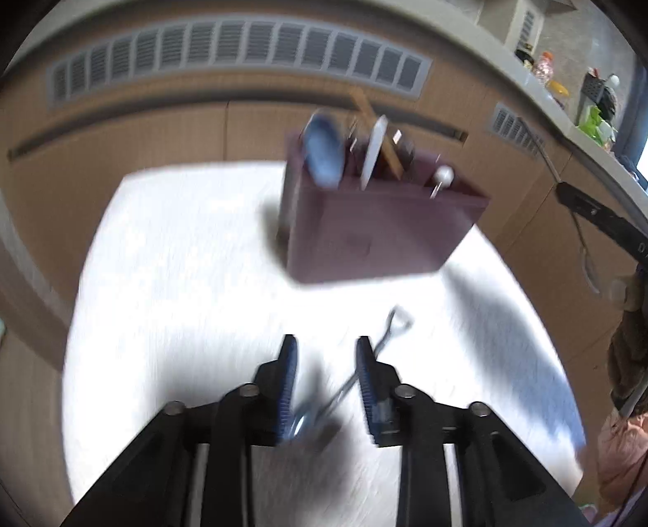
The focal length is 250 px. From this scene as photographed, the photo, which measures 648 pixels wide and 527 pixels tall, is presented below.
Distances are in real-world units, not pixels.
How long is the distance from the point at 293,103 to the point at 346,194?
25.3 centimetres

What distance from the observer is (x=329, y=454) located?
13.6 centimetres

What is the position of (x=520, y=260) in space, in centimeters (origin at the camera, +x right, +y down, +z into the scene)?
(67.1, -1.9, 67.9)

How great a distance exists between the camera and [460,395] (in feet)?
0.592

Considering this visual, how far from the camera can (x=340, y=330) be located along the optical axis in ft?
0.670

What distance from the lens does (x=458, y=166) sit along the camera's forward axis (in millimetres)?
466

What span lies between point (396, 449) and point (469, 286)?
21.4cm

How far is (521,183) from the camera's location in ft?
1.834

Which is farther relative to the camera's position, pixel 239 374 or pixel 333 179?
pixel 333 179

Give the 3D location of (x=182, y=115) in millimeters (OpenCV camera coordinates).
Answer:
(-191, -204, 263)

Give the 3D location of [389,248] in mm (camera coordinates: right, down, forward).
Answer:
(55, -13, 208)

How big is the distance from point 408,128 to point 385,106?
0.065m

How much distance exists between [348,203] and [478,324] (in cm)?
20.7

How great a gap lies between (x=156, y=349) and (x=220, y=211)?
170mm

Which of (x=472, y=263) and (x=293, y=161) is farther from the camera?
(x=472, y=263)

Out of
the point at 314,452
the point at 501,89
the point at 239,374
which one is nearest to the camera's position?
the point at 314,452

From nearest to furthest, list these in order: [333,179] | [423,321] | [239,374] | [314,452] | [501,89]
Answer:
1. [314,452]
2. [239,374]
3. [333,179]
4. [423,321]
5. [501,89]

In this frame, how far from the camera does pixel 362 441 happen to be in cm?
14.5

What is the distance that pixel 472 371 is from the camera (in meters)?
0.199

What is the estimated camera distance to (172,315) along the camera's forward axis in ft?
0.581

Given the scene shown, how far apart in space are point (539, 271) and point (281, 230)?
0.829 meters

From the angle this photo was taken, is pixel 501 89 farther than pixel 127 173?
Yes

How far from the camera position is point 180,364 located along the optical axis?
0.154m
